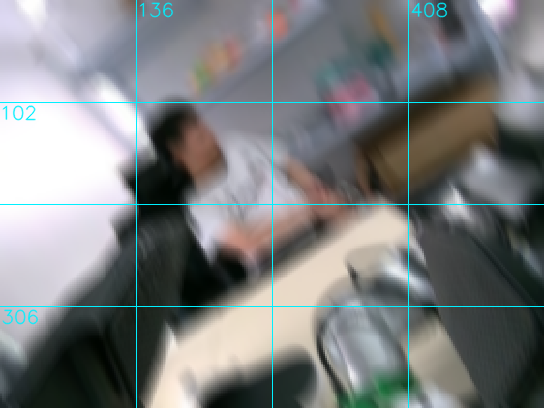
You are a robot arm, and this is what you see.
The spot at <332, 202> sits 40.3 inches from the camera.
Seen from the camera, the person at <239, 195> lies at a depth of 45.5 inches.
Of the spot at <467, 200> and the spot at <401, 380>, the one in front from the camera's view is the spot at <401, 380>.
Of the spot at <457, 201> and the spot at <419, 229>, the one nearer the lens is the spot at <419, 229>.
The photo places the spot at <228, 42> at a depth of 51.7 inches.
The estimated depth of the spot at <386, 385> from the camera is 8.5 inches.
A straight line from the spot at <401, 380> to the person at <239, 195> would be 38.1 inches long.
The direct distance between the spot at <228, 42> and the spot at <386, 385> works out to 53.5 inches.
